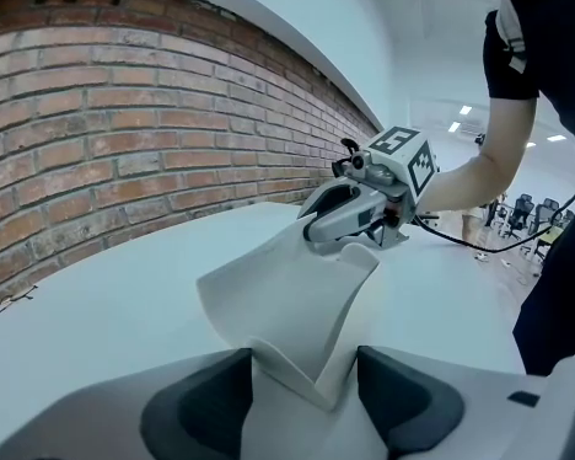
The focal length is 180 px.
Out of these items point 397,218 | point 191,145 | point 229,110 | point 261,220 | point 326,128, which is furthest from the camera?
point 326,128

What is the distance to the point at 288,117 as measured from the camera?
2.762 feet

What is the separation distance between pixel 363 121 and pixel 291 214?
1.740 m

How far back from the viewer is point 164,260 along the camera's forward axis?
0.856 ft

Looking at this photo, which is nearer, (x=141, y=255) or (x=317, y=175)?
(x=141, y=255)

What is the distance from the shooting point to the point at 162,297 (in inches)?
6.99

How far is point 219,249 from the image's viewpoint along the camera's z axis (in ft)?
0.955

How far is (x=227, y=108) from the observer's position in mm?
593

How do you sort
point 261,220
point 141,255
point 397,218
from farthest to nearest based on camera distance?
point 261,220 > point 141,255 > point 397,218

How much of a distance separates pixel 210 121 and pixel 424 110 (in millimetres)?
3011

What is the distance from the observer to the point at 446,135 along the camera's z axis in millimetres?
2041

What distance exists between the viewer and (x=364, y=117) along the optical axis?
1680 millimetres

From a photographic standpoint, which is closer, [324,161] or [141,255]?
[141,255]

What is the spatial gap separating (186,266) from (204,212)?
1.303 ft

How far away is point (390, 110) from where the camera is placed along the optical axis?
6.580 ft

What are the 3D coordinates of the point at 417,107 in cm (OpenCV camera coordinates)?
(180.1, -186.3, 213.4)

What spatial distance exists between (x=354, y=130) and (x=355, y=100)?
12.90 inches

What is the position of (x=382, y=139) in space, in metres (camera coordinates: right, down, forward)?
(0.115, -0.117, 0.208)

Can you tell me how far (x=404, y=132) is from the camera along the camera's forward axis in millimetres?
189

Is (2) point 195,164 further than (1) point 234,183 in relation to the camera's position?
No

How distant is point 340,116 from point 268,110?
803mm

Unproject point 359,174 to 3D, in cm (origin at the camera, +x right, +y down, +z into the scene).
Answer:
(9.0, -7.4, 22.6)

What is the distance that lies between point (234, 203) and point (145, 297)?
1.791 ft
